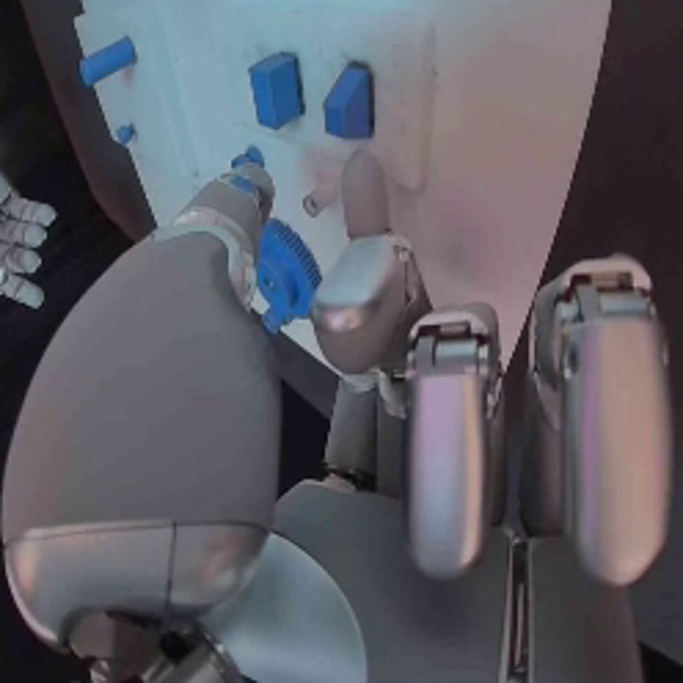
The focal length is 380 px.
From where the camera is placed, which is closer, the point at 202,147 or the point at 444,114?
the point at 444,114

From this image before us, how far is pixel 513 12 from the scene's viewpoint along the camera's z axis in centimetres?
8.2

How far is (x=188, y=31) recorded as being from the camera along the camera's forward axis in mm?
166

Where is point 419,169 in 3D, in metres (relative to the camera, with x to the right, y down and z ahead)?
(0.030, -0.050, 0.130)

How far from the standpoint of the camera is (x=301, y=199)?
19.4cm

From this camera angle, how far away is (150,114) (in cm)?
22.7

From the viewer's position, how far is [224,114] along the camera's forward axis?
0.628 ft

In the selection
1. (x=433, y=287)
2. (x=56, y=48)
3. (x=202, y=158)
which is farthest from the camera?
(x=56, y=48)

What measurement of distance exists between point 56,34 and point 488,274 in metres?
0.520

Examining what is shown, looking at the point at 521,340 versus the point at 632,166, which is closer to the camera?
the point at 632,166

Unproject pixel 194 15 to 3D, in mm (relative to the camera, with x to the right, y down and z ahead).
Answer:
(-78, -138, 156)

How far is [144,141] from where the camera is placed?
0.836 feet

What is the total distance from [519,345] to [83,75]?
0.277m

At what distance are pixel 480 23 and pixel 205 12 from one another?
0.141m

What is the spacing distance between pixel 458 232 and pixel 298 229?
0.333 ft

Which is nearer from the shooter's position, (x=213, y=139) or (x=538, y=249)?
(x=538, y=249)

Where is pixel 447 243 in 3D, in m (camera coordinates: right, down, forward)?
(0.044, -0.032, 0.150)

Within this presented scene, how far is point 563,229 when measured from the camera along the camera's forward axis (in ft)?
0.374

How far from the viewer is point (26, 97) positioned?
0.748 m

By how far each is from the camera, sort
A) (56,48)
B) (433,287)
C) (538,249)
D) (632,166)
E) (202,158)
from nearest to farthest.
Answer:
(632,166) < (538,249) < (433,287) < (202,158) < (56,48)

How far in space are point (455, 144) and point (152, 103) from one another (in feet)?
0.692

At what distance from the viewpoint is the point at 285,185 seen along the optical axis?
0.642ft

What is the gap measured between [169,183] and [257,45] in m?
0.199
